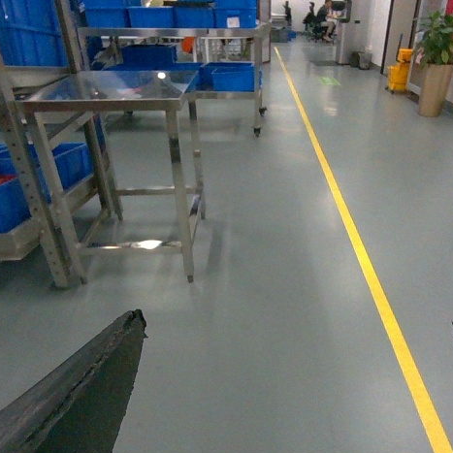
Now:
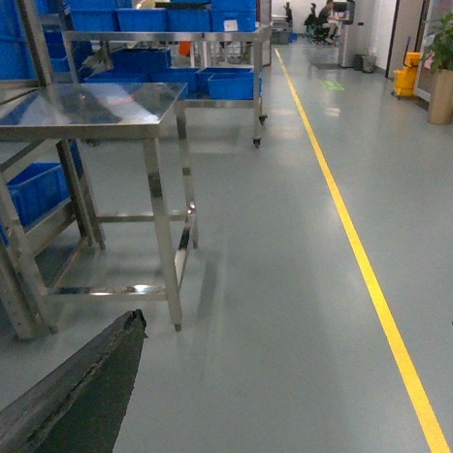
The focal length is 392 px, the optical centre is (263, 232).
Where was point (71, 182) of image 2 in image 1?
[94, 159]
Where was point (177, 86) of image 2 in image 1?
[190, 73]
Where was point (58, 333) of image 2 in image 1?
[88, 283]
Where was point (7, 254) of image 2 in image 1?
[49, 211]
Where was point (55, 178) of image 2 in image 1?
[80, 156]
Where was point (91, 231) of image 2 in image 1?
[111, 203]
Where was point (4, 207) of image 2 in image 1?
[49, 169]
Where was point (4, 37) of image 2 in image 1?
[43, 30]
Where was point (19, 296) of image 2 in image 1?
[58, 248]
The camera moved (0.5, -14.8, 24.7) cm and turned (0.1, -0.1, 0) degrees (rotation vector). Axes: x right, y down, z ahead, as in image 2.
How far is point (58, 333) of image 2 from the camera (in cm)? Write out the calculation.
In image 1: (88, 283)
Lens distortion: small
Corrected for the turn = (88, 283) rotated by (-0.1, 0.1, 0) degrees = (89, 284)
Disparity in y = 284 - 333 = -49 px
Pixels from centre = 284 - 232 = 52 px
Depth = (focal length * move down - pixels from centre * move ahead) / disparity = (392 * (-14.8) - 52 * 24.7) / (-49) = (-5801.6 - 1284.4) / (-49) = -7086 / (-49) = 144.6 cm
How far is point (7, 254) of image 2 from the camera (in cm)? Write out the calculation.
In image 1: (49, 211)
Lens distortion: small
Corrected for the turn = (49, 211) rotated by (-0.1, 0.1, 0) degrees = (50, 212)
Disparity in x = 50 - 7 = 43 px
Pixels from centre = 50 - 263 = -213 px
Depth = (focal length * move right - pixels from centre * move ahead) / disparity = (392 * 0.5 - (-213) * 24.7) / 43 = (196 - (-5261.1)) / 43 = 5457.1 / 43 = 126.9 cm
